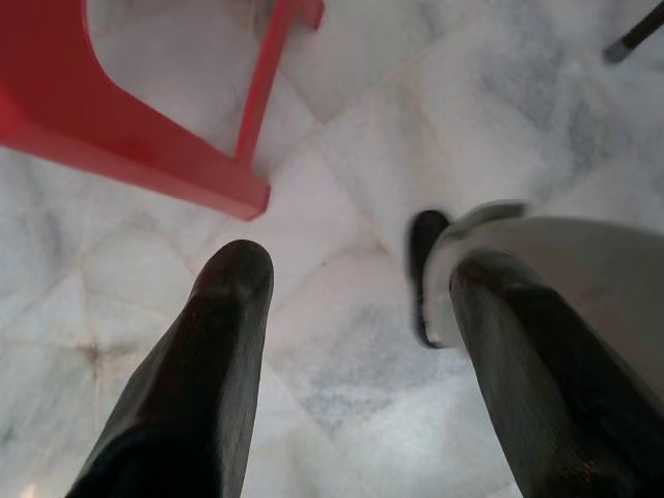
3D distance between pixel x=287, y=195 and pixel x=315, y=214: 0.050 meters.
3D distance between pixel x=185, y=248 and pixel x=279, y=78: 0.291 meters.
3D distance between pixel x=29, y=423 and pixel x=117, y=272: 0.312 meters.
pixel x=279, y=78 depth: 0.612 meters.
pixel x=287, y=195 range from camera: 0.627 meters.
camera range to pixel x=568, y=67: 0.576 meters.
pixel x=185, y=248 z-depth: 0.650 meters.
